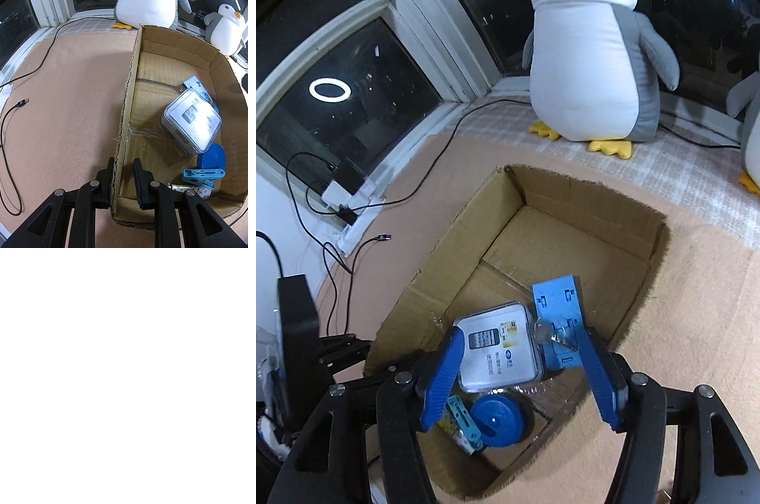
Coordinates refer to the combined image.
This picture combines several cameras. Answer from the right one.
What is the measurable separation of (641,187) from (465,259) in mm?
205

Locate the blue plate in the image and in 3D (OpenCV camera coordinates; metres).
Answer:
(559, 310), at (0.042, 0.049, 0.193)

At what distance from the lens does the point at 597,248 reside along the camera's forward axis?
212mm

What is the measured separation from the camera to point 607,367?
0.249ft

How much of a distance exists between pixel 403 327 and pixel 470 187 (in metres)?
0.210

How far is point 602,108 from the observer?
223mm

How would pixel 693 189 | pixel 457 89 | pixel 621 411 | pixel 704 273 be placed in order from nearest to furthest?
pixel 621 411 < pixel 704 273 < pixel 693 189 < pixel 457 89

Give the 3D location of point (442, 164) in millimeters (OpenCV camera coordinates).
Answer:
(-118, -157, 397)

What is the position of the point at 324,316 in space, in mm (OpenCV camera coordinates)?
(-370, 120, 362)

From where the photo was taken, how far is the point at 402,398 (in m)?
0.061

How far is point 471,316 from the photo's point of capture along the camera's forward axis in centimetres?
20.7

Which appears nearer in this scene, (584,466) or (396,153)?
(584,466)

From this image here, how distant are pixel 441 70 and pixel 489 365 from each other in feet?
1.898

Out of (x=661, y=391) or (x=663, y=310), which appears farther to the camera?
(x=663, y=310)

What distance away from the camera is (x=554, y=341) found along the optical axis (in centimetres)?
18.3

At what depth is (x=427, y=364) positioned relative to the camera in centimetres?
8.2

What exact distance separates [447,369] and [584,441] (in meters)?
0.150

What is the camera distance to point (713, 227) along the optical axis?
0.572 ft

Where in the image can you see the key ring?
(553,333)
